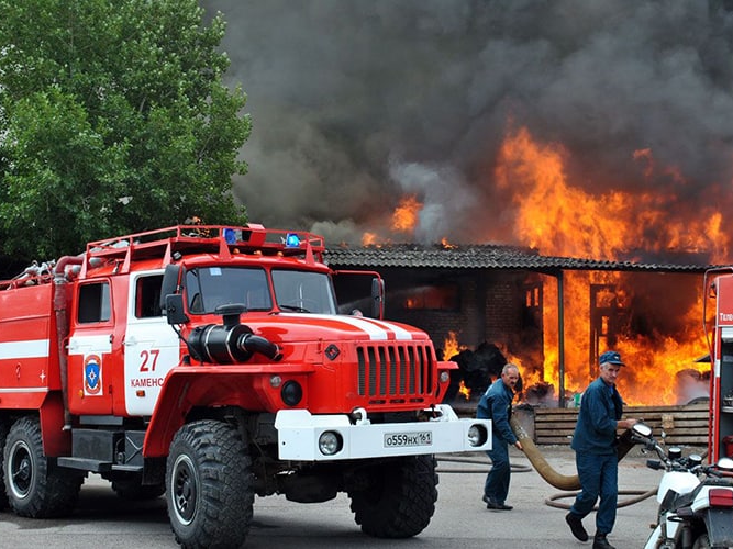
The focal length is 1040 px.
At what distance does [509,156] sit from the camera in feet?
102

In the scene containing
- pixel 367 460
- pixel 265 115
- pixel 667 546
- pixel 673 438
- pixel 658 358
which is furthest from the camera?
pixel 265 115

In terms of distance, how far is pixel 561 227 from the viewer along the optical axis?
2931cm

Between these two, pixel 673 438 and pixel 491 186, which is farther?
pixel 491 186

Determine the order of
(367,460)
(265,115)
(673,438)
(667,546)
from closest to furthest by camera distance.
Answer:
(667,546), (367,460), (673,438), (265,115)

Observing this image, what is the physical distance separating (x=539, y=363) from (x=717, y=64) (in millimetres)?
11050

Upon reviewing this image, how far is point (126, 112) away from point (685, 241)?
16.0 m

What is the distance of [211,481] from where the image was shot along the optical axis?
27.5 ft

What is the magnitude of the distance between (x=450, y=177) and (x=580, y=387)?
26.8 feet

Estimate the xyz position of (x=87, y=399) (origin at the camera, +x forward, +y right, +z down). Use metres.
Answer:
(10.63, -2.84, 1.27)

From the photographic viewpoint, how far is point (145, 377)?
32.0ft

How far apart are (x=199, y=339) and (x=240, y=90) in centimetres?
1440

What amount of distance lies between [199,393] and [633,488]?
7447 millimetres

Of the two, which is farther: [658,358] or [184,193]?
[658,358]

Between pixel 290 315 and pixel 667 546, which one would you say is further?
pixel 290 315

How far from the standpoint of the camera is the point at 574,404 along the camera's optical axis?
2167 cm

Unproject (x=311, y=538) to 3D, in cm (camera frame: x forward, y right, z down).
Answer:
(980, -52, 249)

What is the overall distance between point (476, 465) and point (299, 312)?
7.96 m

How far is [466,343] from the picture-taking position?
90.9 ft

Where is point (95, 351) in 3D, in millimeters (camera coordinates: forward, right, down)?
(10518, -2732, 780)

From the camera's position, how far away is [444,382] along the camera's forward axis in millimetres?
9367

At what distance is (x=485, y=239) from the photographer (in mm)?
30538

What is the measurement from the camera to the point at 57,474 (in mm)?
11111
